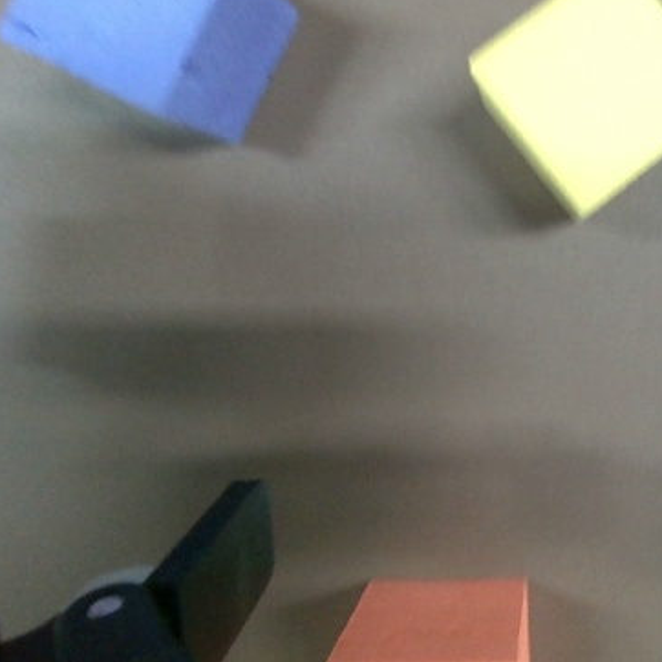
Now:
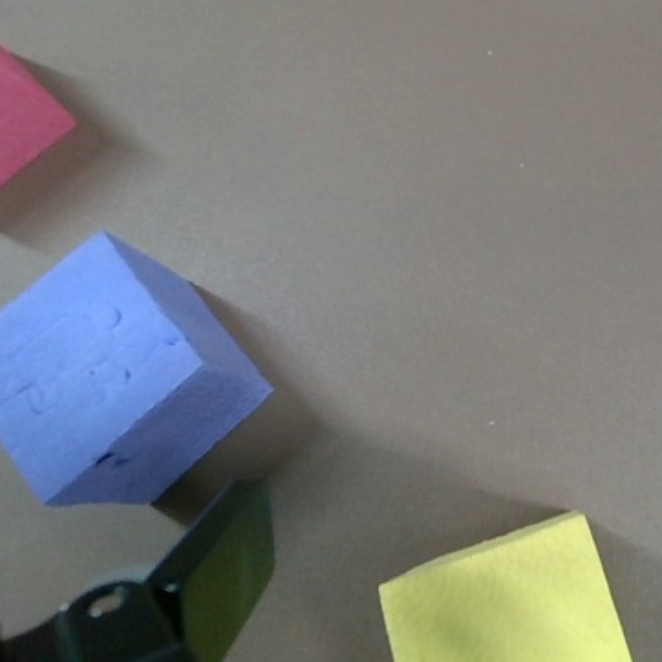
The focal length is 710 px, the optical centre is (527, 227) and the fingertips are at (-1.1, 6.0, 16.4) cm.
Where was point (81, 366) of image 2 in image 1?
[127, 0]
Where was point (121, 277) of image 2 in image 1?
out of view
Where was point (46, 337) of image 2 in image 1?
out of view
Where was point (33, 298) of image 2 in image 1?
out of view
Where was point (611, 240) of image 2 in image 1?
out of view
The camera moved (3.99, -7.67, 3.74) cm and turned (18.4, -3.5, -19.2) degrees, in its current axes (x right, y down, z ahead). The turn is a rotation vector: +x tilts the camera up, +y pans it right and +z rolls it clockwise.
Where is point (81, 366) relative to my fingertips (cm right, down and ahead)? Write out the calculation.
Match in image 1: (127, 0)
Lens distortion: small
Without the rotation = (127, 0) rotated by (-18.4, 3.5, 19.2) degrees = (258, 135)
Shift in y = 135 - 366 = -231 px
Pixels from centre = 135 - 227 = -92 px
Depth = (focal length * move down - pixels from centre * move ahead) / shift = (710 * (-7.67) - (-92) * 3.74) / (-231) = (-5445.7 - (-344.08)) / (-231) = -5101.62 / (-231) = 22.1 cm
Right of the camera ~ -14.1 cm
Down from the camera ~ 4.4 cm
From the fingertips = (right, down, depth) - fingertips = (-14.1, 4.4, 22.1) - (-1.1, 6.0, 16.4) = (-13.0, -1.6, 5.7) cm
Between the fingers? no
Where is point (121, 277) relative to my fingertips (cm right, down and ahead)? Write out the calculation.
Match in image 1: out of view, so can't triangulate
Estimated depth ~ 22.4 cm
Right of the camera = (x - centre x) * depth / focal length = (121 - 527) * 22.4 / 710 = -12.8 cm
Down from the camera = (y - centre y) * depth / focal length = (277 - 227) * 22.4 / 710 = 1.6 cm
From the fingertips = (right, down, depth) - fingertips = (-12.8, 1.6, 22.4) - (-1.1, 6.0, 16.4) = (-11.7, -4.4, 6.0) cm
Between the fingers? no
